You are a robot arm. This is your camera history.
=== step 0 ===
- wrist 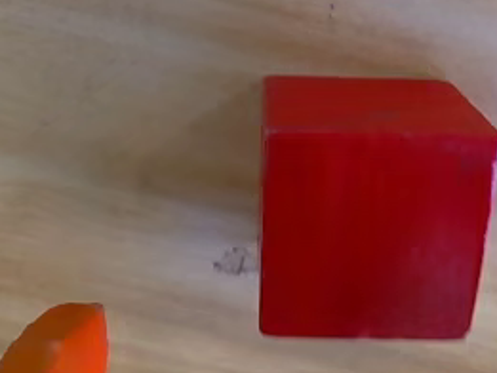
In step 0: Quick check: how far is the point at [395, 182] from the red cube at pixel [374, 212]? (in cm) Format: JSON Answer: {"value_cm": 0.6}
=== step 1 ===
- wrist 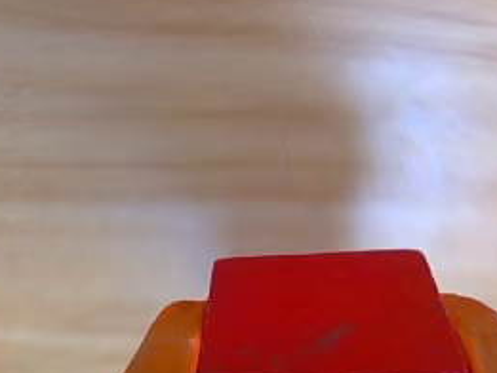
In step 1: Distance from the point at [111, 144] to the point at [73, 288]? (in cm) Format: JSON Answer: {"value_cm": 3.9}
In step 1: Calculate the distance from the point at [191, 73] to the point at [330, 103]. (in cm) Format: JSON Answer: {"value_cm": 3.2}
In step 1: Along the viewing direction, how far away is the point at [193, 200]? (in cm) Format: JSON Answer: {"value_cm": 18.1}
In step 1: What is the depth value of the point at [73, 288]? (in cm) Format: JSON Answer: {"value_cm": 18.8}
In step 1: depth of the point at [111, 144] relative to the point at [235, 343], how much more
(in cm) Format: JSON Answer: {"value_cm": 6.1}
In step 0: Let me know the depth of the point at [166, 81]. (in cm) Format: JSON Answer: {"value_cm": 16.3}
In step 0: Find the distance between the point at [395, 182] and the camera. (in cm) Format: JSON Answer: {"value_cm": 12.6}
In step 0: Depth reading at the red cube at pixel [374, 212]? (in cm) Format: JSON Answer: {"value_cm": 12.8}
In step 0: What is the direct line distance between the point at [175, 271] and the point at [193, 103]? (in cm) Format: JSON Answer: {"value_cm": 4.1}
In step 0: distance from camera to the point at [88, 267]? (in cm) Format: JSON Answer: {"value_cm": 17.9}
